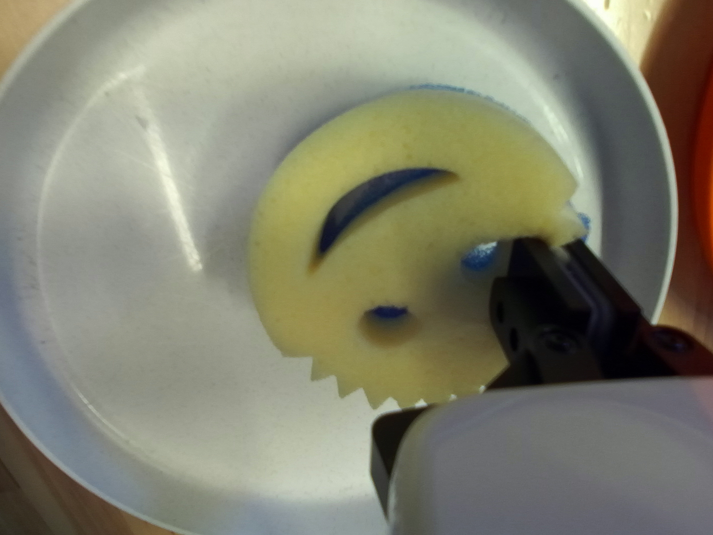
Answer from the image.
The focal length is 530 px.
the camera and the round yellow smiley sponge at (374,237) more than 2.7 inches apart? yes
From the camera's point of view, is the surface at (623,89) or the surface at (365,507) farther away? the surface at (365,507)
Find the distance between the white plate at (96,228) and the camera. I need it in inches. 7.3 inches
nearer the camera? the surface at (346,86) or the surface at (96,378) the surface at (346,86)
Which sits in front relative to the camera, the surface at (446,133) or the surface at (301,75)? the surface at (446,133)
